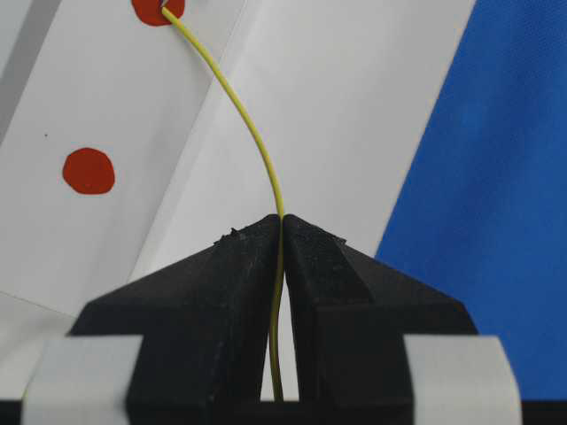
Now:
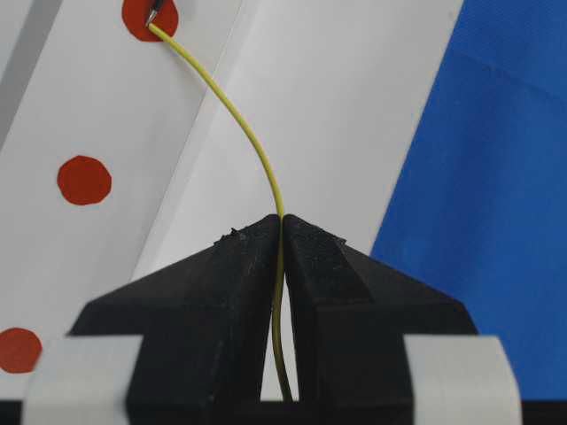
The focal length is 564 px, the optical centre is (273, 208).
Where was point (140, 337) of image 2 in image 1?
on the gripper
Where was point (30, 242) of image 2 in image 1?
[104, 61]
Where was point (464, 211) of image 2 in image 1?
[519, 78]
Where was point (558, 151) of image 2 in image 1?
out of view
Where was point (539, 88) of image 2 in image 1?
out of view
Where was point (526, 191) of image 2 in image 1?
out of view
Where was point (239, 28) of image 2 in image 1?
out of view
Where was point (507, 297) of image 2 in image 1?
[558, 167]
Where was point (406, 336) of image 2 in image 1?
on the gripper
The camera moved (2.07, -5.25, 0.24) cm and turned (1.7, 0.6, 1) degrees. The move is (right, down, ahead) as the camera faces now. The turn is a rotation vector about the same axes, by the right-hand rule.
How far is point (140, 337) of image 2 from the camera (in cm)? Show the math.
In image 1: it moves with the camera, so can't triangulate
Depth ≈ 7.0 cm
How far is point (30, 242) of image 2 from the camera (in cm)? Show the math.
In image 1: (104, 61)
Lens distortion: small
With the camera's turn undone = (104, 61) rotated by (-1.7, -0.6, -1) degrees = (96, 81)
Shift in y = 81 − 242 = -161 px
Pixels from centre = 81 − 208 = -127 px
Depth = (focal length × move down − pixels from centre × move ahead) / shift = (564 × (-5.25) − (-127) × 0.24) / (-161) = (-2961 − (-30.48)) / (-161) = -2930.52 / (-161) = 18.2 cm
